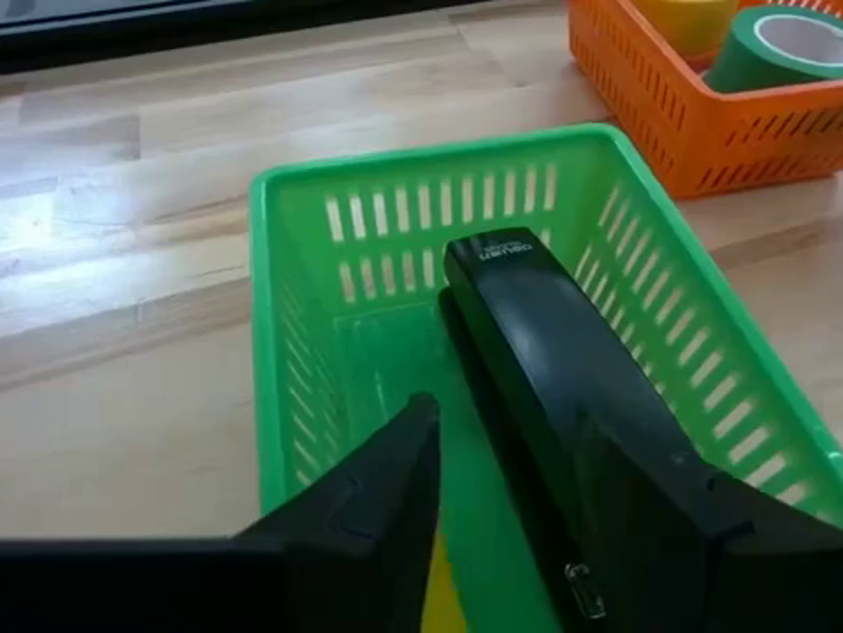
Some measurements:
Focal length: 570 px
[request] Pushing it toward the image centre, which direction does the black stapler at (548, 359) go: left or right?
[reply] Left
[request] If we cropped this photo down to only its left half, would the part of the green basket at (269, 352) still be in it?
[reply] Yes
